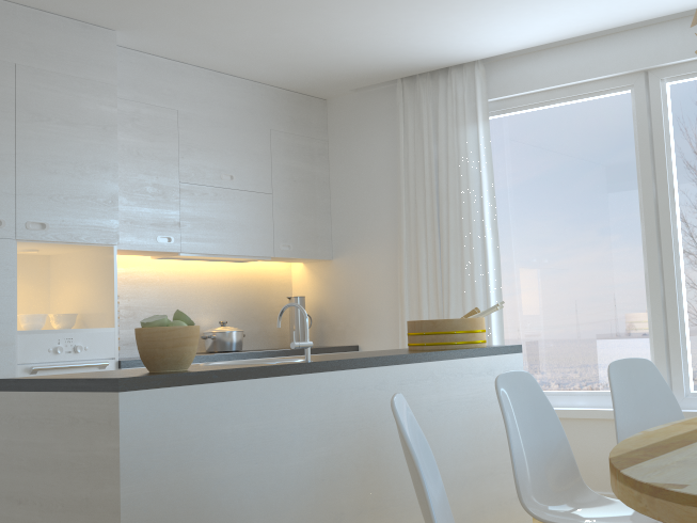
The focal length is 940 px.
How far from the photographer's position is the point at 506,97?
5875 mm

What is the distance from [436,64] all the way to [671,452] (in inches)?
158

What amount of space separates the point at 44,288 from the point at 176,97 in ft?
4.43

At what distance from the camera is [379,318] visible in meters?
6.39

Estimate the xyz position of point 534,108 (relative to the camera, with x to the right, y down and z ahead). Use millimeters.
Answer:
(1152, -950, 5799)

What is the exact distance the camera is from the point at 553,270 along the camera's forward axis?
571 cm

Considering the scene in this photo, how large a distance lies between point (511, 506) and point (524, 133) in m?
2.45

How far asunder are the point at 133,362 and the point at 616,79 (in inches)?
124

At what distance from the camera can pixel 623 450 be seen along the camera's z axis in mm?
2361

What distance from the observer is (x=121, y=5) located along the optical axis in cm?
467

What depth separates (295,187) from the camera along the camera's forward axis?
6.41 m

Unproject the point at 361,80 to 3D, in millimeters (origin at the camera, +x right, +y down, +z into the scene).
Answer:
(86, -1206, 6251)

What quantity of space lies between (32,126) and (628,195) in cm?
327

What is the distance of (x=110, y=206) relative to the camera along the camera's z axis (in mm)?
4944

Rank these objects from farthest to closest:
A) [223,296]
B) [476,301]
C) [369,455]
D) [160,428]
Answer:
[223,296] → [476,301] → [369,455] → [160,428]

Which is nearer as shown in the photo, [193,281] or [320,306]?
[193,281]

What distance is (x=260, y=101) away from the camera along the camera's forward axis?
6201 mm

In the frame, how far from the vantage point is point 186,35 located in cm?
518

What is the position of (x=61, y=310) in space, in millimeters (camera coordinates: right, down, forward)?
(-1569, 264, 5228)

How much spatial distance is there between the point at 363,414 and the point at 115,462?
112 cm

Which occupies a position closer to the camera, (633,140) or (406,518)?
(406,518)

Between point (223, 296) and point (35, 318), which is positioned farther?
point (223, 296)

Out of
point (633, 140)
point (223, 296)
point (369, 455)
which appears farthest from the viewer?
point (223, 296)
